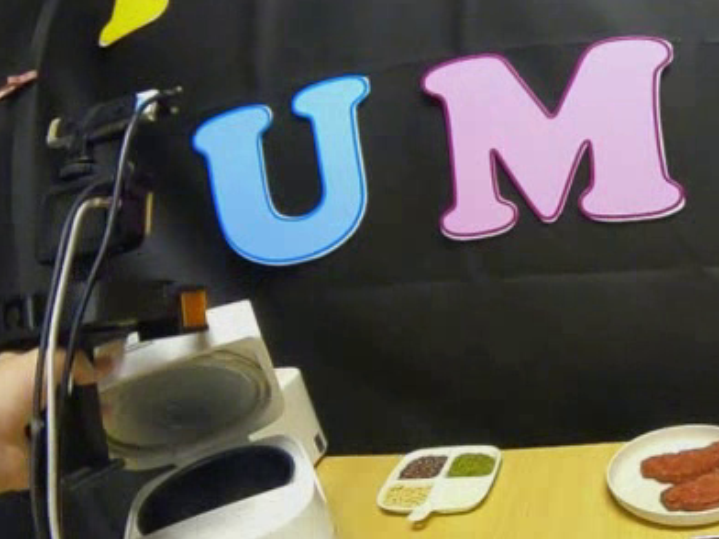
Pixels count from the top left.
How far is the spot at pixel (613, 464) from me, looking through this camera?
Answer:
Somewhere near 0.613 metres.
what is distance between the spot at pixel (613, 464) and the spot at pixel (329, 374)
Answer:
That's roughly 0.525 metres.
Report the depth value at the spot at pixel (329, 374).
Answer:
Looks like 1.000 metres.
How far from the camera would you say the spot at pixel (248, 219) is?
Answer:
About 0.961 metres.
